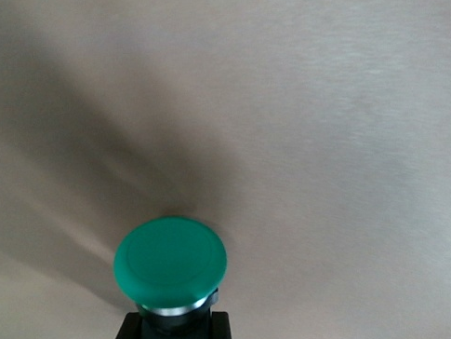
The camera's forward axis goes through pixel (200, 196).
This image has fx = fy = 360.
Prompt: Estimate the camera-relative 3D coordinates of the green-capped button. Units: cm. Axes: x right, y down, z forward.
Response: (-1.0, 2.2, 12.4)

